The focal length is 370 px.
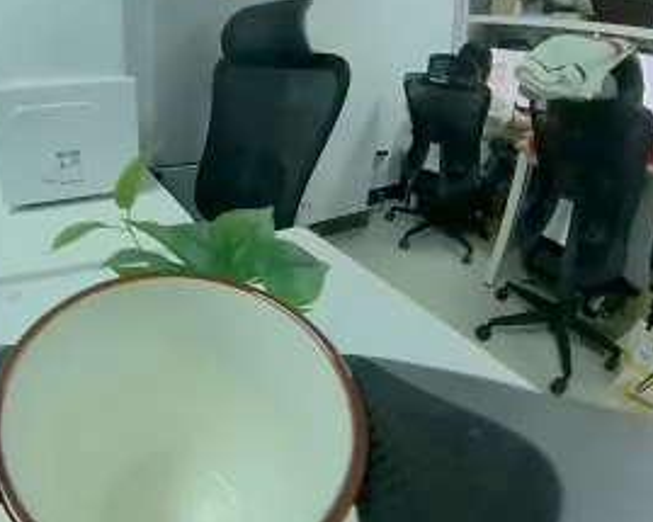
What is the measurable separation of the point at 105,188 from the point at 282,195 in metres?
0.44

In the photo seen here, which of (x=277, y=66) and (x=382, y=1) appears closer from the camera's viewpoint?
(x=277, y=66)

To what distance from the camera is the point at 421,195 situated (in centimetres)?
219.8

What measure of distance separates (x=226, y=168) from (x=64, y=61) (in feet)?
2.94

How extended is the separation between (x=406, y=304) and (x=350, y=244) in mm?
1776

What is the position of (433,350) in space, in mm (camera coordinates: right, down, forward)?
(131, 110, 480)

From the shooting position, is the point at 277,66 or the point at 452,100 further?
the point at 452,100

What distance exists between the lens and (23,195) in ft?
1.75

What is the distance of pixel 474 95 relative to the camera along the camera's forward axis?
1746 millimetres

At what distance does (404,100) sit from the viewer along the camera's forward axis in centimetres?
245.3

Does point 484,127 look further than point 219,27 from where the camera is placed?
Yes

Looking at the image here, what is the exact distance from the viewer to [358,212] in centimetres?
252.7

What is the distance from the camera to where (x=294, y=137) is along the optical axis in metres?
0.88

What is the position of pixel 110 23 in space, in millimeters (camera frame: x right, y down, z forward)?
(-829, -971, 1105)

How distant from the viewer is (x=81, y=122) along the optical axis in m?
0.55

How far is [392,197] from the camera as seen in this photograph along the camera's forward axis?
2867 millimetres

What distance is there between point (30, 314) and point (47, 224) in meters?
0.25
